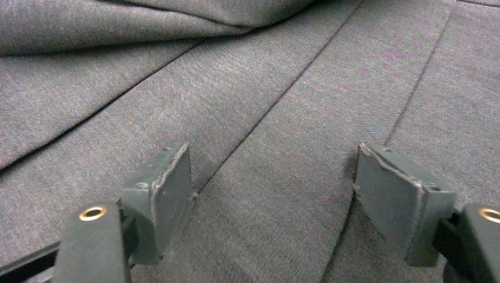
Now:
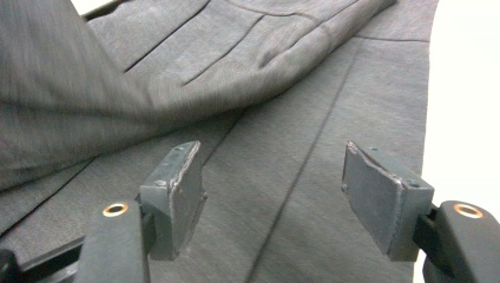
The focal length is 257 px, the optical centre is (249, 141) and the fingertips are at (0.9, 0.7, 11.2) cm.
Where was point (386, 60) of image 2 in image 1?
[489, 30]
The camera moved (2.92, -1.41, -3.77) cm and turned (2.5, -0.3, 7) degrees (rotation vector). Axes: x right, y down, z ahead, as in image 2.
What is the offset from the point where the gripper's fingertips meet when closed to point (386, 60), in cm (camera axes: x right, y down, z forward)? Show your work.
In image 1: (489, 30)
Lens distortion: small
Corrected for the turn = (489, 30) rotated by (-2.5, 0.3, -7) degrees = (472, 15)
Parallax in x = 472 - 386 = 86 px
Pixels from centre = 472 - 249 = 223 px
Depth = (focal length · move right - pixels from centre · move ahead) / parallax = (257 · 2.92 - 223 · (-3.77)) / 86 = (750.44 - (-840.71)) / 86 = 1591.15 / 86 = 18.5 cm
Right of the camera = (x - centre x) · depth / focal length = (386 - 249) · 18.5 / 257 = 9.9 cm
Down from the camera = (y - centre y) · depth / focal length = (60 - 141) · 18.5 / 257 = -5.8 cm
Offset = (right, down, depth) - fingertips = (9.9, -5.8, 18.5) - (0.9, 0.7, 11.2) = (9.0, -6.5, 7.3) cm
If I closed now, would that point be between the fingertips? no
